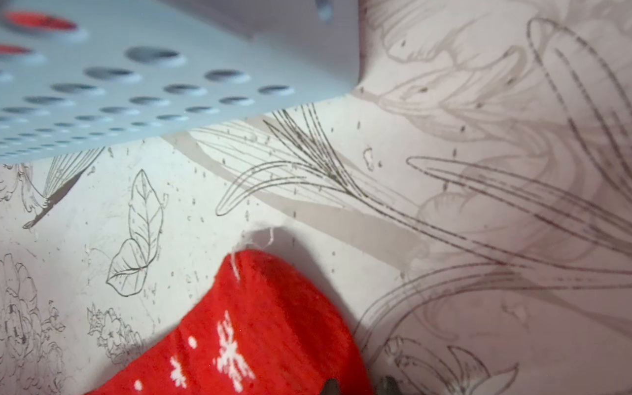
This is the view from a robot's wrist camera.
the surface at x=320, y=361 depth value	0.099 m.
real distance the surface at x=409, y=367 to the surface at x=441, y=181	0.050 m.
the surface at x=169, y=145–the surface at x=581, y=284 distance	0.159 m.
distance from the surface at x=40, y=301 to the surface at x=339, y=136	0.251 m.
more distant of the surface at x=169, y=145 / the surface at x=339, y=136	The surface at x=169, y=145.
